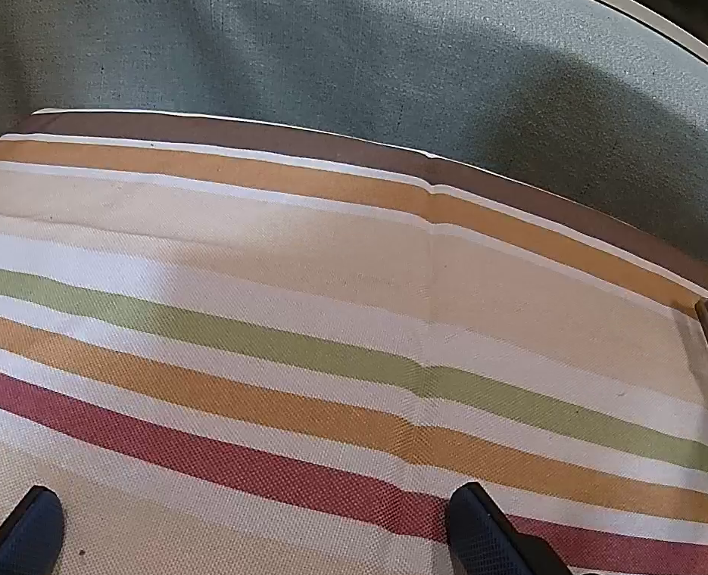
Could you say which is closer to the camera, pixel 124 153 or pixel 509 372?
pixel 509 372

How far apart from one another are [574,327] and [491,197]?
83 mm

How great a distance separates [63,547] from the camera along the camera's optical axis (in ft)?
0.28

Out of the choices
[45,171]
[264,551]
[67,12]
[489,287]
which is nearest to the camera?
[264,551]

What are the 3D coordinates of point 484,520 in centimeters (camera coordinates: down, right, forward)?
(5.0, 3.2, 9.3)

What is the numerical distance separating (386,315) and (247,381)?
0.176ft

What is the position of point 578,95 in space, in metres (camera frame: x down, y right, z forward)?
(-0.150, 0.176, 0.308)

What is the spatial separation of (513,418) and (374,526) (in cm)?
5.9

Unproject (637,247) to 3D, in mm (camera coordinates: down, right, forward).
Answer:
(-29, 166, 234)

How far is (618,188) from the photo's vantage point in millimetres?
342

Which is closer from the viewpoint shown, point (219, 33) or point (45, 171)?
point (45, 171)

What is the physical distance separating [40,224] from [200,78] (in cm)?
23.6

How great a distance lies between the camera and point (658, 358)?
0.572 ft

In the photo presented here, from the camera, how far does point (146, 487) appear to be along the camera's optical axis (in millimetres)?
103

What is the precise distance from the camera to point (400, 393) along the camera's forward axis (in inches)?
5.44

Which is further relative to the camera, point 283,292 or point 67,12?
point 67,12

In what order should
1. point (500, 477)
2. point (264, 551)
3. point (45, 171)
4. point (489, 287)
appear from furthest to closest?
point (45, 171)
point (489, 287)
point (500, 477)
point (264, 551)

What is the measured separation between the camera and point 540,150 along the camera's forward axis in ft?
1.11

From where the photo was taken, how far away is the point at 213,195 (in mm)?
196

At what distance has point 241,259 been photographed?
0.553ft

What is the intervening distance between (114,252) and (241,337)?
66mm

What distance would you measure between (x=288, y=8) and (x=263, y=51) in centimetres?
4.2

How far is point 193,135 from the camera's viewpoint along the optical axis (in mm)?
235
